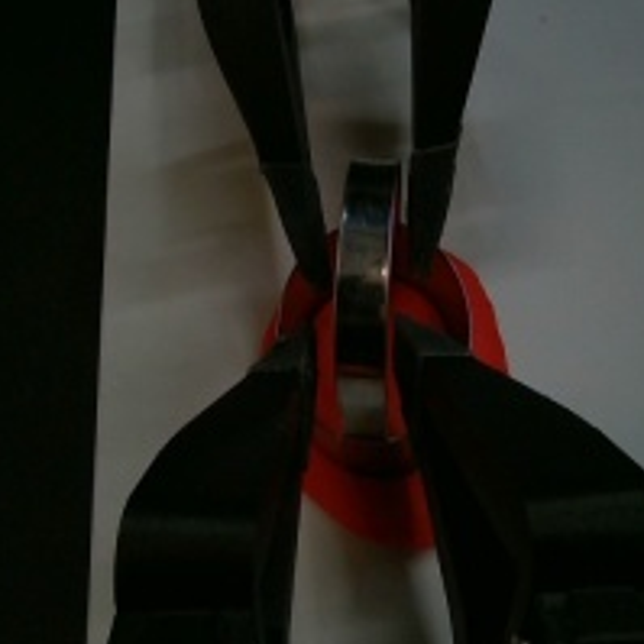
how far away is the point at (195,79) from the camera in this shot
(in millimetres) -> 231 millimetres.
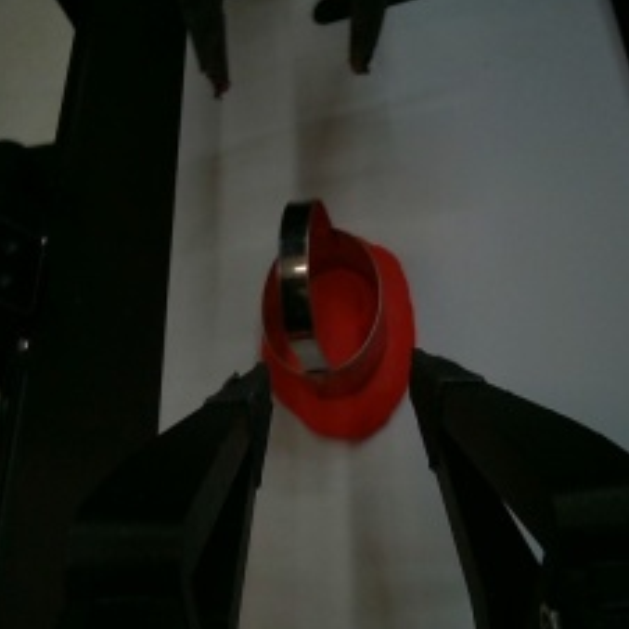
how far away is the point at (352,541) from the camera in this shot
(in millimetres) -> 207 millimetres.
